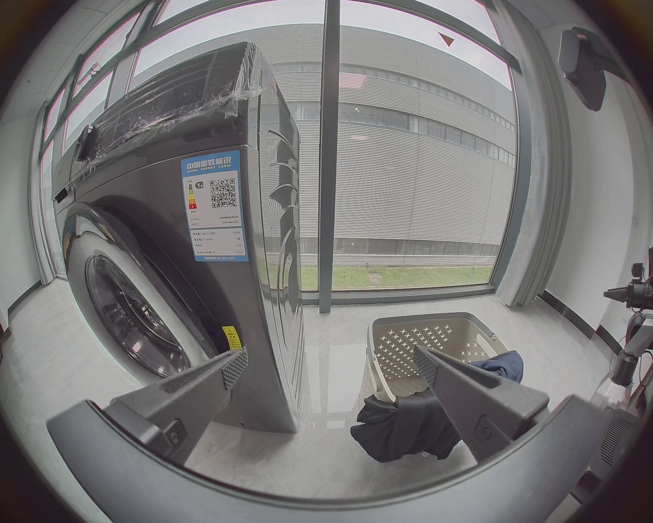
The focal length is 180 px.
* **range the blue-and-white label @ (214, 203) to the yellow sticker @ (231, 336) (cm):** 17.7
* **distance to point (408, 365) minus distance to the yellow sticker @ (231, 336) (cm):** 33.3
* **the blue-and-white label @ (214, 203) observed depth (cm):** 15.0
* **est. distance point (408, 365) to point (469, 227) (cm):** 103.9
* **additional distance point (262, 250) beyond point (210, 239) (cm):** 2.9
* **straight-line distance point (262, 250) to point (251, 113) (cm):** 14.3
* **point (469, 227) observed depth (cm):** 101.3
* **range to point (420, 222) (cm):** 98.3
